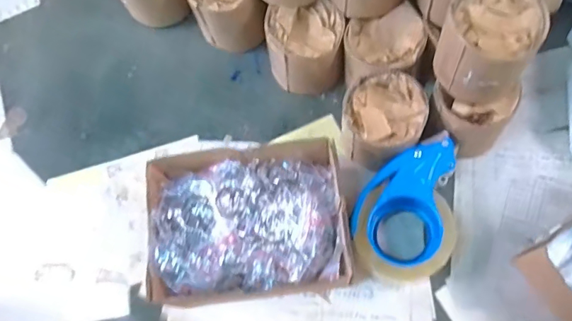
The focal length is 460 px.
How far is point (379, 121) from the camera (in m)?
0.496
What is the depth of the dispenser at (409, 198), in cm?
51.8
